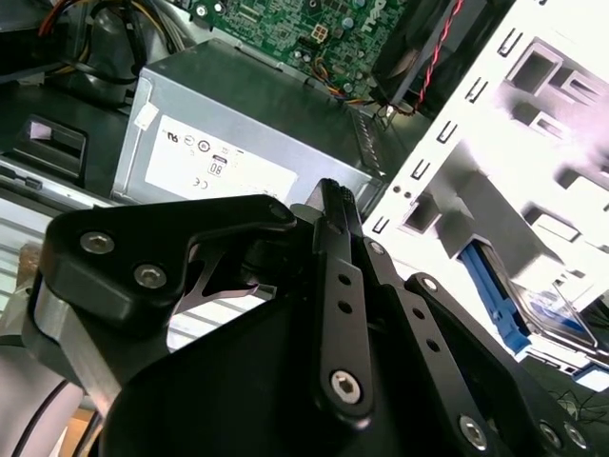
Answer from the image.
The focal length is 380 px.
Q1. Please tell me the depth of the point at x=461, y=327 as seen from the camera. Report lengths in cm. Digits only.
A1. 10.1

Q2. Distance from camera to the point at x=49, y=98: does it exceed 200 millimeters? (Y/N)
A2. Y

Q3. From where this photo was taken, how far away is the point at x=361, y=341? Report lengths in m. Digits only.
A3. 0.075

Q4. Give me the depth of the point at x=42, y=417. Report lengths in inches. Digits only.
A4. 15.1

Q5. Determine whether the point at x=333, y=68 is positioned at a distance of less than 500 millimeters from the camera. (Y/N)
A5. Y

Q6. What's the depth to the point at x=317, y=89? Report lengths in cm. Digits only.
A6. 33.2

